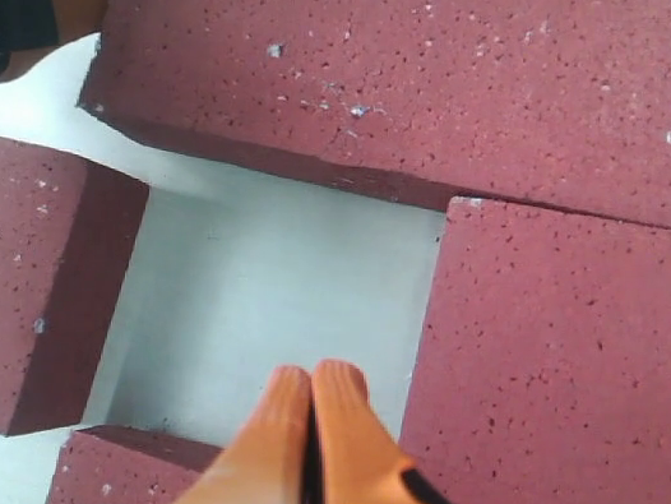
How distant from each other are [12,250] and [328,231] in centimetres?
13.7

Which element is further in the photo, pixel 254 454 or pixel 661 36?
pixel 661 36

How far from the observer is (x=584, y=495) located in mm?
200

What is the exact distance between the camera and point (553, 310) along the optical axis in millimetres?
211

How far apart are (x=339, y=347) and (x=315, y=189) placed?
0.241 ft

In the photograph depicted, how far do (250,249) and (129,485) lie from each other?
0.112 meters

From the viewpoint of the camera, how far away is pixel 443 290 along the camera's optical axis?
8.70 inches

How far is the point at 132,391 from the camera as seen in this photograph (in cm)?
29.7

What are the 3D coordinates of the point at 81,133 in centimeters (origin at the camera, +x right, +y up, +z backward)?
(-13.3, 6.2, -32.6)

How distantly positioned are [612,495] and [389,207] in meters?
0.140

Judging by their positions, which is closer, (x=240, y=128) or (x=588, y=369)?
(x=588, y=369)

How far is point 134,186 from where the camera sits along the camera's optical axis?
0.983 feet

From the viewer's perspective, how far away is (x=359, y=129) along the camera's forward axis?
238mm

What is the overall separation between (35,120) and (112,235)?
95 millimetres

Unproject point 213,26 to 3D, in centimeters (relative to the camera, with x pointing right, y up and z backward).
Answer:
(-5.0, 9.3, -25.9)

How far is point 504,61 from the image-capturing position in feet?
0.754

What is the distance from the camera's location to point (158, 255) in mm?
305

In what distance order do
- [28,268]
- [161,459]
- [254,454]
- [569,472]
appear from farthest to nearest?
1. [28,268]
2. [161,459]
3. [569,472]
4. [254,454]

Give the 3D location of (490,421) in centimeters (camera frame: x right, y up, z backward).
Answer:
(5.1, -5.6, -21.0)

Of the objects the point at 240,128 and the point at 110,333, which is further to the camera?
the point at 110,333

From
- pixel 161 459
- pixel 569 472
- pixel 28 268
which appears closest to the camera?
pixel 569 472

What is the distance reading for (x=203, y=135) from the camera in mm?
256

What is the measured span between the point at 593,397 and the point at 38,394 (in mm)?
218
